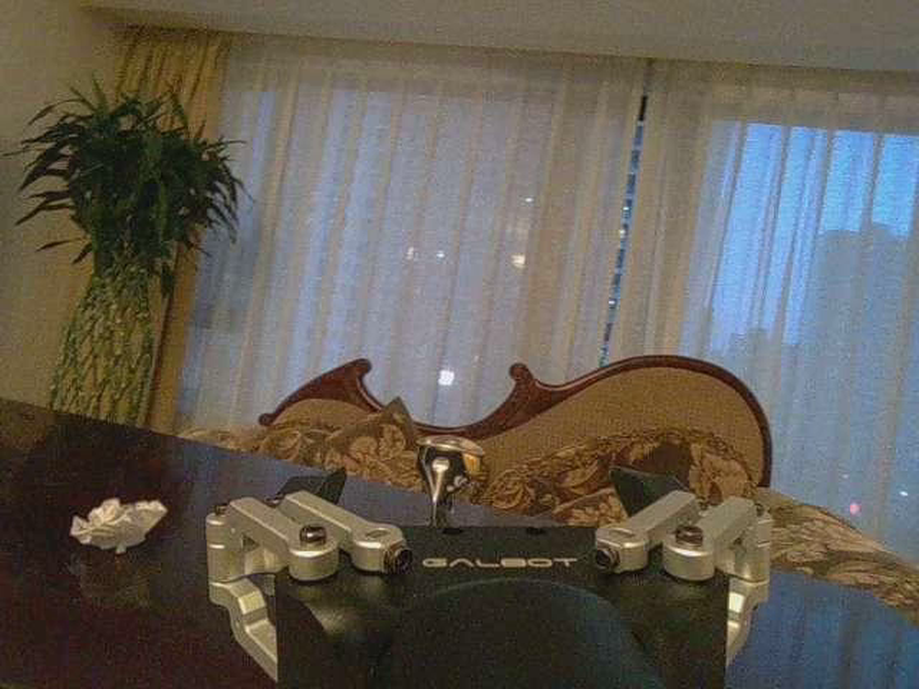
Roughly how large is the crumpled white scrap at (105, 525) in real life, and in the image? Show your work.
Real size ~ 5.2 cm
Opposite edges: (72, 524), (154, 527)
Apparent size = sqrt((154 - 72)**2 + (527 - 524)**2) = 82 px
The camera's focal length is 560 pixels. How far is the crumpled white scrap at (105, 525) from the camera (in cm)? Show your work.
Depth = focal length * real size / apparent size = 560 * 5.2 / 82 = 35.5 cm
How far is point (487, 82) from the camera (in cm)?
259.9
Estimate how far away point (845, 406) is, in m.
2.272
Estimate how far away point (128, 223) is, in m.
2.002
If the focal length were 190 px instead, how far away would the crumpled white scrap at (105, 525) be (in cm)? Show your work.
Depth = focal length * real size / apparent size = 190 * 5.2 / 82 = 12.0 cm
